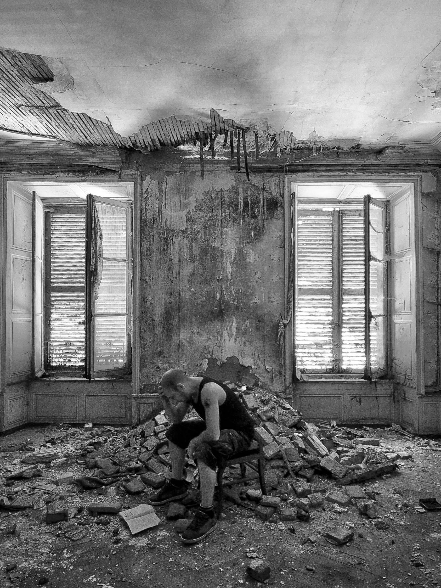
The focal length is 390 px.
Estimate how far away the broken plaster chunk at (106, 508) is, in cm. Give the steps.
Endpoints: (87, 508), (122, 507)
True span ~ 26.3 cm
Span in pixels = sqrt((122 - 87)**2 + (508 - 507)**2) = 35 px
Distance from the camera = focal length * true span / span in pixels = 390 * 26.3 / 35 = 293.1 cm
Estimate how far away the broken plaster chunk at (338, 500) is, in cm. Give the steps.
Endpoints: (326, 496), (352, 504)
True span ~ 21.8 cm
Span in pixels = sqrt((352 - 326)**2 + (504 - 496)**2) = 27 px
Distance from the camera = focal length * true span / span in pixels = 390 * 21.8 / 27 = 314.9 cm
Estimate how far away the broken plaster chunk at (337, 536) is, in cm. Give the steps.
Endpoints: (324, 536), (353, 536)
True span ~ 19.4 cm
Span in pixels = 353 - 324 = 29 px
Distance from the camera = focal length * true span / span in pixels = 390 * 19.4 / 29 = 260.9 cm
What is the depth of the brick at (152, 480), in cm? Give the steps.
Endpoints: (140, 475), (164, 484)
True span ~ 21.9 cm
Span in pixels = sqrt((164 - 140)**2 + (484 - 475)**2) = 26 px
Distance from the camera = focal length * true span / span in pixels = 390 * 21.9 / 26 = 328.5 cm
